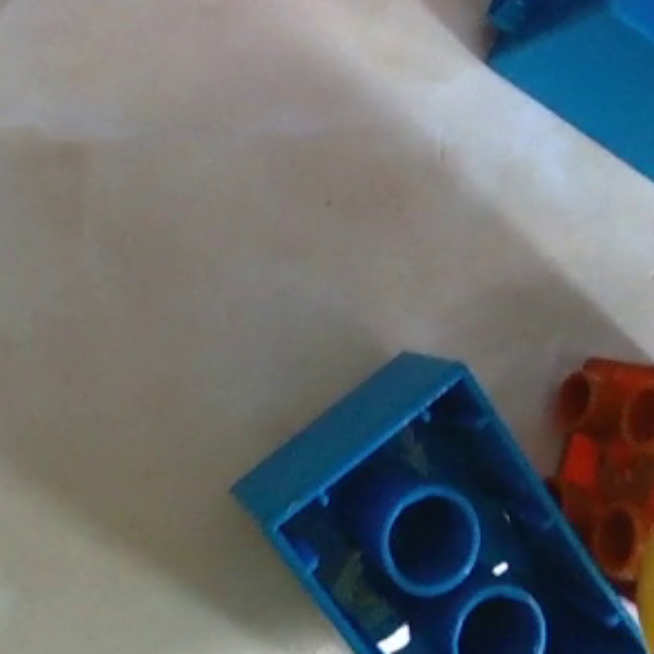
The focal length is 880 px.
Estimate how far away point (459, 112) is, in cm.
13.5
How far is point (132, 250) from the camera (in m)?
0.121
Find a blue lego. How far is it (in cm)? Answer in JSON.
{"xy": [403, 506], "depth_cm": 10.7}
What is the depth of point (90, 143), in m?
0.121
